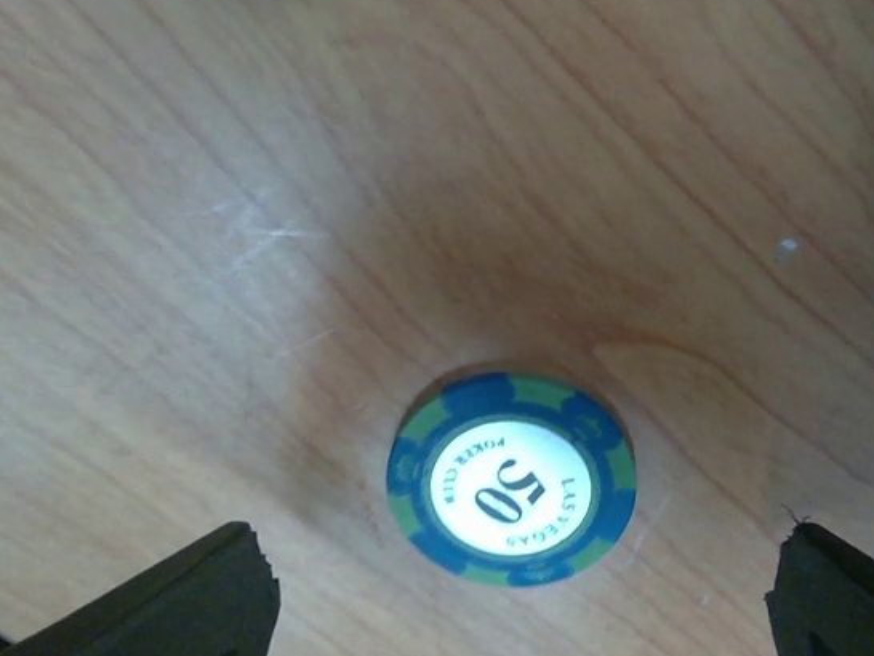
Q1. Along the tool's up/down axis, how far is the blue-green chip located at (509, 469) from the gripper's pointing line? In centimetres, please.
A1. 1.0 cm up in the tool frame.

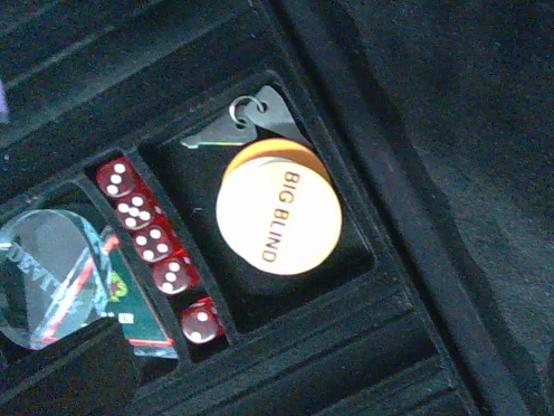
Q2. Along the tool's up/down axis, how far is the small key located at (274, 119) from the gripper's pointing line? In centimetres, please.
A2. 1.5 cm up in the tool frame.

